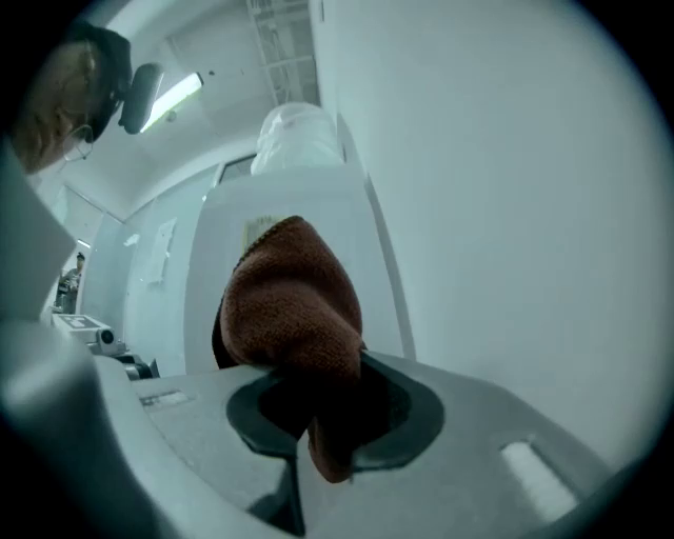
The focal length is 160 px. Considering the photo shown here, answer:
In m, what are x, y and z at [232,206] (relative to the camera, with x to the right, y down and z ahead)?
(-0.158, -0.093, 0.201)

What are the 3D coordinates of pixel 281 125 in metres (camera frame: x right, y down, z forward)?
(-0.151, -0.379, 0.319)

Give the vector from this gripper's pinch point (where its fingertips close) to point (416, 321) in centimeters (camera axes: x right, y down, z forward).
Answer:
(8.5, -0.1, 4.1)

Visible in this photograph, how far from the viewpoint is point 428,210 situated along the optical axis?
0.347ft

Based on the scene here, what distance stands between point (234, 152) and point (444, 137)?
2.232 meters

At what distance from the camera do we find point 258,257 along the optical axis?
0.085 meters

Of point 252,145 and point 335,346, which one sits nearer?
point 335,346

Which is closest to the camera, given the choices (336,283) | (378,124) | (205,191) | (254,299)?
(254,299)

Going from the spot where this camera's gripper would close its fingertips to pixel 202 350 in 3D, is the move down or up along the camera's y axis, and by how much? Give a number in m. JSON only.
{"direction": "down", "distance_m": 0.042}

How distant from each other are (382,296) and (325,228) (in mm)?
105

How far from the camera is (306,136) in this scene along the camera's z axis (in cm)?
31.0

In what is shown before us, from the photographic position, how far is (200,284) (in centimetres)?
16.5

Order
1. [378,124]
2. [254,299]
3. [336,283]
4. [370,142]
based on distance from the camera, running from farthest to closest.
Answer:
[370,142]
[378,124]
[336,283]
[254,299]

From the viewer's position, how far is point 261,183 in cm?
21.5

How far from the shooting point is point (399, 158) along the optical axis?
12.7 cm

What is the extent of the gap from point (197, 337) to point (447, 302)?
10.17 inches

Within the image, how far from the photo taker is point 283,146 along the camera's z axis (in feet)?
1.005

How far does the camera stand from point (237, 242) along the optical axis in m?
0.184

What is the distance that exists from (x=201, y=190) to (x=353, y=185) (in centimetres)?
193.2

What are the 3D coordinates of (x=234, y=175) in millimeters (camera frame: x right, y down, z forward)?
(-1133, -1024, 1387)

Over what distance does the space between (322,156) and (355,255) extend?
0.877 feet

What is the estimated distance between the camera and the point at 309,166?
0.753ft

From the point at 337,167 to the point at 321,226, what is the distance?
0.390 feet

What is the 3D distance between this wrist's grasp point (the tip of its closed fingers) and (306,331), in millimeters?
33

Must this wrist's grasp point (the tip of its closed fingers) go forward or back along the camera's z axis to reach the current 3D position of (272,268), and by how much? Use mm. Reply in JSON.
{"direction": "back", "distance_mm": 21}

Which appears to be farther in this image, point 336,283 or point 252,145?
point 252,145
